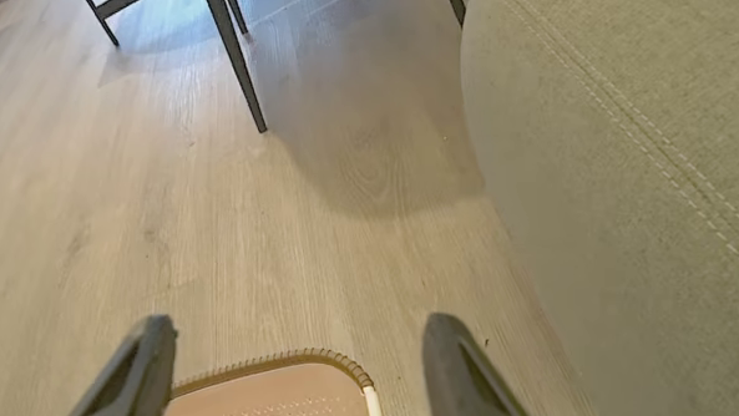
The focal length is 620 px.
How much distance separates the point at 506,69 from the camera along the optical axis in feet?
1.414

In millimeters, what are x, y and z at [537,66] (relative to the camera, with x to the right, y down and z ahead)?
(101, -86, 392)

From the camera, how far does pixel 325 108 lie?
1056 mm

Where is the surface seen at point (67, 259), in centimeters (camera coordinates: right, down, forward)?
(-52.4, 8.8, 100.6)

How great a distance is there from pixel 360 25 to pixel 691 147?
1.020 meters

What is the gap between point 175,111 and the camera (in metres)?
1.273

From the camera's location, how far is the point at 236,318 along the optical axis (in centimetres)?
76.1

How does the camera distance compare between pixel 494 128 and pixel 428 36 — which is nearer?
pixel 494 128

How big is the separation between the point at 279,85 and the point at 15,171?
2.278ft

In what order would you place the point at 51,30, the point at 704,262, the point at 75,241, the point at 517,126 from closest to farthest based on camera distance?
1. the point at 704,262
2. the point at 517,126
3. the point at 75,241
4. the point at 51,30

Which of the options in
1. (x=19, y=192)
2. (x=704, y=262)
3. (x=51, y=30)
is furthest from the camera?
(x=51, y=30)

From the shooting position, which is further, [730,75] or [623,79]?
[623,79]

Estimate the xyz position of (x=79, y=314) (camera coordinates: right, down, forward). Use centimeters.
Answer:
(-44.2, 16.2, 88.2)

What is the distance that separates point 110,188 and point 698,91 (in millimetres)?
1055

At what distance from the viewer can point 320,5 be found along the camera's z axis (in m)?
1.371

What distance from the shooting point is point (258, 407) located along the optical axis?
521 mm

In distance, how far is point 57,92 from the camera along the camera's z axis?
161.4cm

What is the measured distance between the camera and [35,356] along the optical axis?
33.22 inches

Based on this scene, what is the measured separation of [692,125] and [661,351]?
100mm

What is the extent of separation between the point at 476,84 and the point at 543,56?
11.1cm

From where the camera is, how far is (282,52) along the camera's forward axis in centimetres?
127.7

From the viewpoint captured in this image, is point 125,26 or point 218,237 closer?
point 218,237

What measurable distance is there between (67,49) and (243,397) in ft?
5.659
